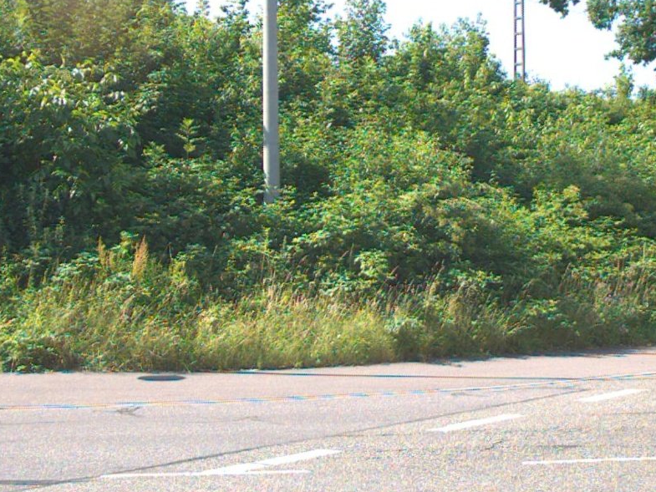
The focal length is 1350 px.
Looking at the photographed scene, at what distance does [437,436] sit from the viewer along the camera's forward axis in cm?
1164

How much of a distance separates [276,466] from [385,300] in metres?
10.8

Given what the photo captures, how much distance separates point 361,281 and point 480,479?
10.5 meters

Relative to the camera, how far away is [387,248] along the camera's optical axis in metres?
21.0

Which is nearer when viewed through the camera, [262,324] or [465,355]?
[262,324]

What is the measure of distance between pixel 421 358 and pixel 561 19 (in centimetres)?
2606

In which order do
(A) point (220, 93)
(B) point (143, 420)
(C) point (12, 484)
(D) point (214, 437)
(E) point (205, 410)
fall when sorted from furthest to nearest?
1. (A) point (220, 93)
2. (E) point (205, 410)
3. (B) point (143, 420)
4. (D) point (214, 437)
5. (C) point (12, 484)

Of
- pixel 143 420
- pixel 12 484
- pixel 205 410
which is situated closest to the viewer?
pixel 12 484

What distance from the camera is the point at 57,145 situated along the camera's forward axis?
67.3ft

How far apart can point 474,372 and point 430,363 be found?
129 centimetres

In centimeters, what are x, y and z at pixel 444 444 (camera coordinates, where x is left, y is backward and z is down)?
(-97, -1119, 157)

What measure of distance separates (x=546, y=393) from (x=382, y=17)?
2174 cm

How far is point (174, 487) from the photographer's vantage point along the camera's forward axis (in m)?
9.01

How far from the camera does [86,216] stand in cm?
2044

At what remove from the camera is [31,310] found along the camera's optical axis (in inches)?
732

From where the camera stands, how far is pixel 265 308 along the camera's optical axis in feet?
63.8

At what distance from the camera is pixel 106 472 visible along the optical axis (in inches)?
389

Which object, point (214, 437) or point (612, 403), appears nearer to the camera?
point (214, 437)

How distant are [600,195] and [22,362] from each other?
48.0 ft

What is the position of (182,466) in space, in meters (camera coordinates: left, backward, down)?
(1.09, -10.16, 1.58)

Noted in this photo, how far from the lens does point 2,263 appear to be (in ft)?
64.4

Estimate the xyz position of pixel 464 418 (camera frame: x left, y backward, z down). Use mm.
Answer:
(-1329, -13147, 1598)
